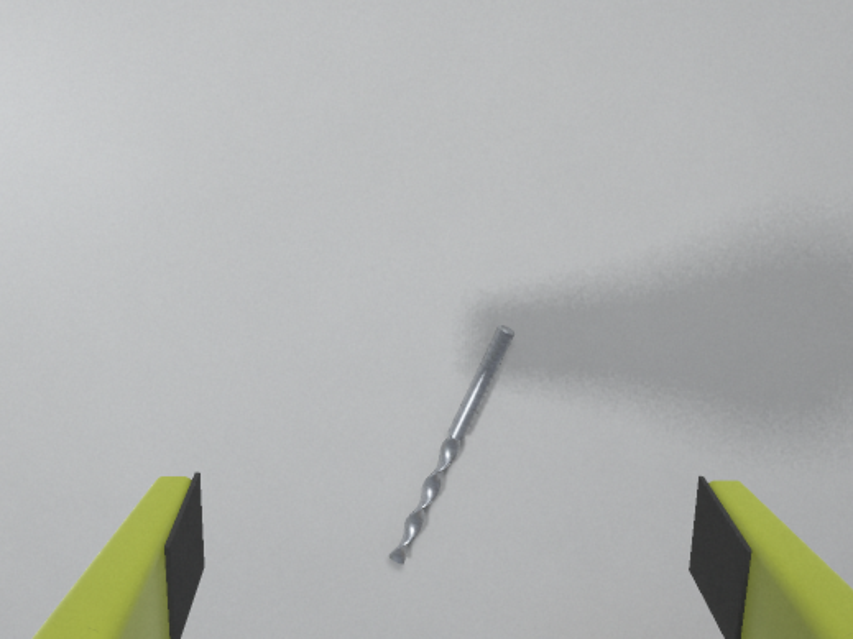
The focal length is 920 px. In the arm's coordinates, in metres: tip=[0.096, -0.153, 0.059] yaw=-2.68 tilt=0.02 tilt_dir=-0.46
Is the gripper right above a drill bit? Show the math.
Drill bit: pixel (456, 434)
Where the gripper would land: (433, 348)
Offset right in the picture ~ 0.005 m
Offset up in the picture ~ -0.021 m
Picture right, in the arm's axes = (cos(yaw), sin(yaw)) = (cos(-2.68), sin(-2.68)) = (-0.895, -0.445)
Picture up, in the arm's axes = (-sin(yaw), cos(yaw)) = (0.445, -0.895)
Move = offset right * picture right + offset up * picture up = 0.005 * (-0.895, -0.445) + (-0.021) * (0.445, -0.895) = (-0.014, 0.017) m
Target = tip + move = (0.096, -0.153) + (-0.014, 0.017) = (0.082, -0.136) m
Length of the move = sqrt((-0.014)**2 + 0.017**2) = 0.022 m
Lined up (within 0.02 m)? 0.022 >= 0.02, so no
